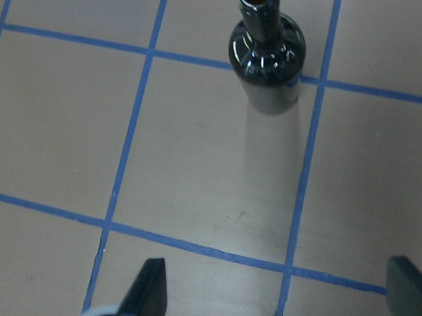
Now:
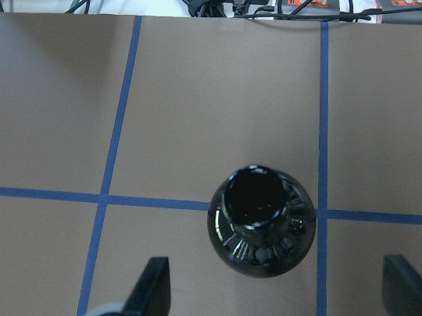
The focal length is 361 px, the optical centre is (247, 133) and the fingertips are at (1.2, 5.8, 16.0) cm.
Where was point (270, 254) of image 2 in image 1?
[270, 69]
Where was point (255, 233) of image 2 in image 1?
[257, 19]
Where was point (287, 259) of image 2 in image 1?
[279, 75]
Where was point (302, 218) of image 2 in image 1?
[294, 52]
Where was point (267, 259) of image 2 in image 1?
[268, 73]
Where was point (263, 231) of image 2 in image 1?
[261, 20]
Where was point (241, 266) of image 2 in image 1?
[250, 78]
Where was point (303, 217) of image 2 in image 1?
[295, 52]
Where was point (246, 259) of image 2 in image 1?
[255, 72]
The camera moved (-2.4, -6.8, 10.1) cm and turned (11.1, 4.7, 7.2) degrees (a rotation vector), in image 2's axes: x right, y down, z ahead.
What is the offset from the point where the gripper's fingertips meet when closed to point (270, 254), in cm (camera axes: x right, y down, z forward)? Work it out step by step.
Same point in image 1: (270, 69)
Lens distortion: small
With the camera's turn undone = (270, 69) rotated by (-11.1, -4.7, -7.2) degrees = (237, 139)
Disparity in y = 139 - 254 = -115 px
Pixels from centre = 139 - 133 = 6 px
Depth = (focal length · move down - pixels from centre · move ahead) / disparity = (361 · (-6.8) - 6 · 10.1) / (-115) = (-2454.8 - 60.6) / (-115) = -2515.4 / (-115) = 21.9 cm
Right of the camera = (x - centre x) · depth / focal length = (270 - 247) · 21.9 / 361 = 1.4 cm
Down from the camera = (y - centre y) · depth / focal length = (254 - 133) · 21.9 / 361 = 7.3 cm
From the fingertips = (right, down, depth) - fingertips = (1.4, 7.3, 21.9) - (1.2, 5.8, 16.0) = (0.2, 1.5, 5.9) cm
Is that point where the fingertips would close? no
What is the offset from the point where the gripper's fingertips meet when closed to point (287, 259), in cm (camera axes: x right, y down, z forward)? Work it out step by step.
Same point in image 1: (279, 75)
Lens distortion: small
With the camera's turn undone = (279, 75) rotated by (-11.1, -4.7, -7.2) degrees = (246, 144)
Disparity in y = 144 - 259 = -115 px
Pixels from centre = 144 - 133 = 11 px
Depth = (focal length · move down - pixels from centre · move ahead) / disparity = (361 · (-6.8) - 11 · 10.1) / (-115) = (-2454.8 - 111.1) / (-115) = -2565.9 / (-115) = 22.3 cm
Right of the camera = (x - centre x) · depth / focal length = (287 - 247) · 22.3 / 361 = 2.5 cm
Down from the camera = (y - centre y) · depth / focal length = (259 - 133) · 22.3 / 361 = 7.8 cm
From the fingertips = (right, down, depth) - fingertips = (2.5, 7.8, 22.3) - (1.2, 5.8, 16.0) = (1.3, 2.0, 6.3) cm
Is that point where the fingertips would close? no
